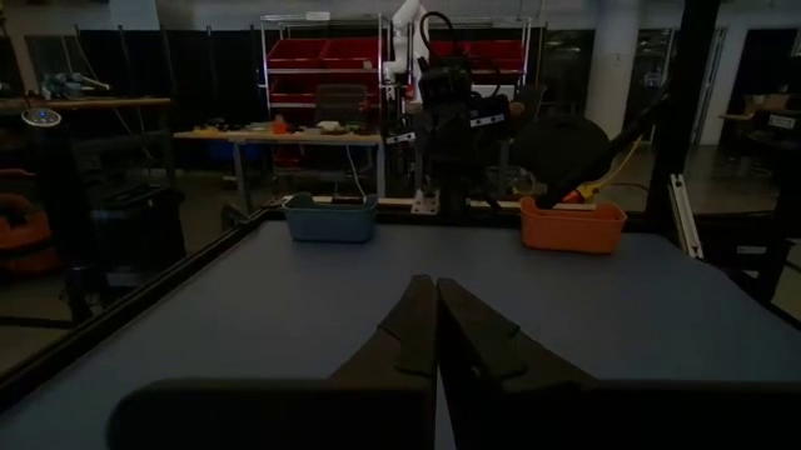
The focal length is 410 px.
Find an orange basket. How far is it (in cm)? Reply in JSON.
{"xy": [568, 230], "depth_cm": 61.2}
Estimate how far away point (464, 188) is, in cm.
74.5
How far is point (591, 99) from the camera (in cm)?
432.9
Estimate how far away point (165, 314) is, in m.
0.463
